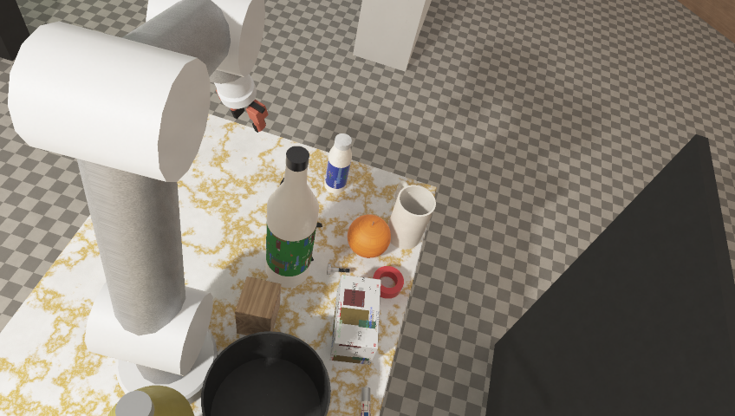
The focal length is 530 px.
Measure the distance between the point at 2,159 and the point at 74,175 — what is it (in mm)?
230

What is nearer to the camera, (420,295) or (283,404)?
(283,404)

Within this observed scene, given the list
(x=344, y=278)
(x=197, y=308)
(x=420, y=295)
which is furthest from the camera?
(x=420, y=295)

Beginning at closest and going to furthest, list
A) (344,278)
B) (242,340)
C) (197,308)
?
(197,308), (242,340), (344,278)

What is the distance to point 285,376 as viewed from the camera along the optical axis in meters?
0.81

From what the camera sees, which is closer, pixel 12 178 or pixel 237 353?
pixel 237 353

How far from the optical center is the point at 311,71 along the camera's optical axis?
7.016 feet

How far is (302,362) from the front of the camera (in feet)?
2.62

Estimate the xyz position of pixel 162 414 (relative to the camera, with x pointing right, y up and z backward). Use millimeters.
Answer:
(-193, -195, -498)

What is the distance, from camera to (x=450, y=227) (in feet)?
5.88

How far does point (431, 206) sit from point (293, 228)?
289mm

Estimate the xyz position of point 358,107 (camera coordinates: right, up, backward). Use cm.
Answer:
(-3.6, 39.4, -206.3)

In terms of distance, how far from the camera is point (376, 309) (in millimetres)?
824

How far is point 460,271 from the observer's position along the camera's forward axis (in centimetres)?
169.7

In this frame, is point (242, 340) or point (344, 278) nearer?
point (242, 340)

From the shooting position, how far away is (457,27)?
2487 mm

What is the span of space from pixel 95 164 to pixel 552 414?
3.097 ft

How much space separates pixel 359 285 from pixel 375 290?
0.090 ft

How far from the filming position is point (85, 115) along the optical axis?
393mm

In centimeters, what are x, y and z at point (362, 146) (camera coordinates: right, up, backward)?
(-1.8, 22.5, -194.4)

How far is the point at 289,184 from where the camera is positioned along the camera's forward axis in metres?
0.71

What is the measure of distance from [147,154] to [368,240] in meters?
0.54

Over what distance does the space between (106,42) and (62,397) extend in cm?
56.8
